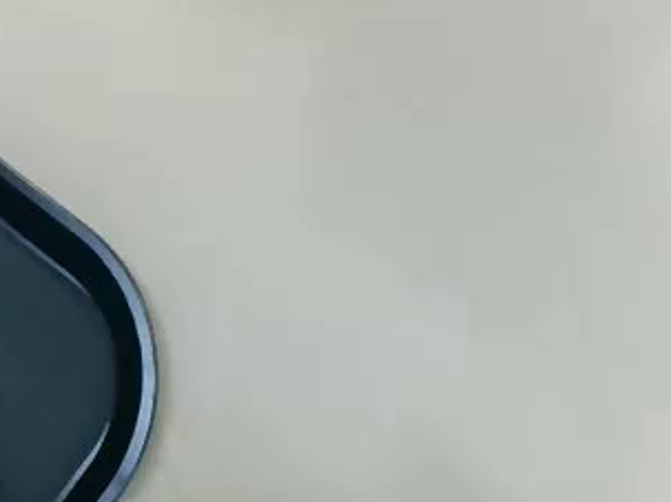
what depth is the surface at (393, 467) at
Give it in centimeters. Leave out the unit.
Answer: 24.6
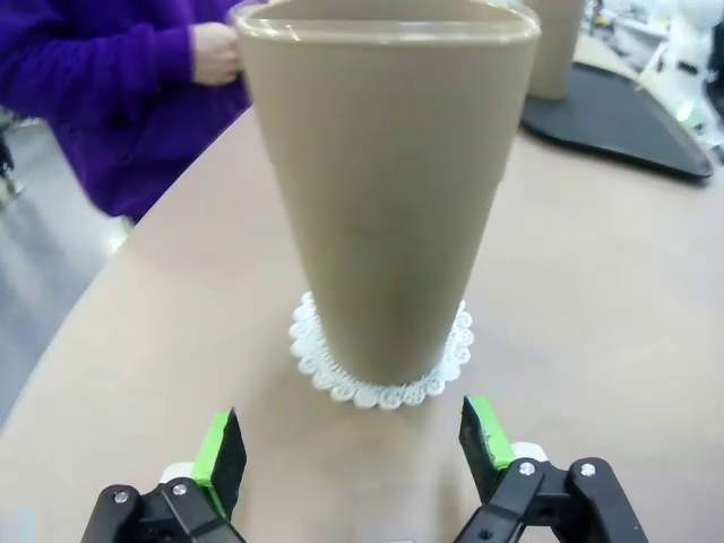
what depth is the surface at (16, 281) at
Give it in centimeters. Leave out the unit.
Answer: 157.5
